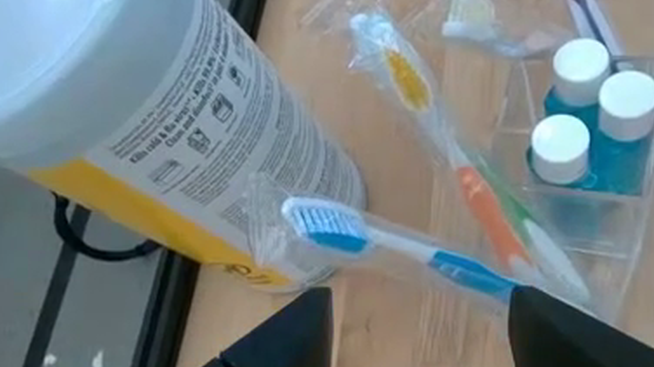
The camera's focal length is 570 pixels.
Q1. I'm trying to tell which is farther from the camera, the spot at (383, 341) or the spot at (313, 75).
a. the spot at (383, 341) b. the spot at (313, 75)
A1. b

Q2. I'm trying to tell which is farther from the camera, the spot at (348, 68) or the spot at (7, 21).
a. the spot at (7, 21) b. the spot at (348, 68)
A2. b

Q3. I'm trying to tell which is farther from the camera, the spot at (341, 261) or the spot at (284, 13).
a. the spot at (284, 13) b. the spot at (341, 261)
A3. a

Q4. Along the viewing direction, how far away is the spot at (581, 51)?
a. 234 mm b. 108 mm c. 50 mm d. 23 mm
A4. a

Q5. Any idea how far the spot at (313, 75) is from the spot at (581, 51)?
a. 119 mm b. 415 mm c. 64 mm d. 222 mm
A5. d

